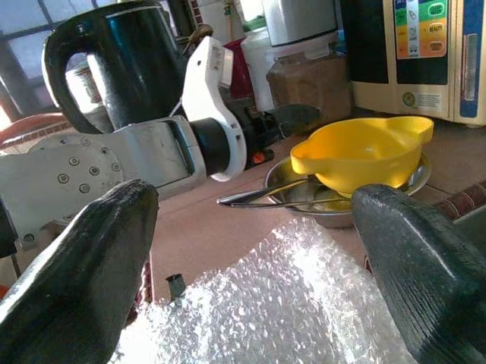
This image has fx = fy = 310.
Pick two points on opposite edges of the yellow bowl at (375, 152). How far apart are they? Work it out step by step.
Actual span ≈ 12.6 cm
Edges: (293, 169), (424, 143)
Apparent span = √((424 − 293)² + (169 − 143)²) = 134 px
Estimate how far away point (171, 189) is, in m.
0.212
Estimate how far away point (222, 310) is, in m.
0.209
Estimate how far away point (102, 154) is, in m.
0.189
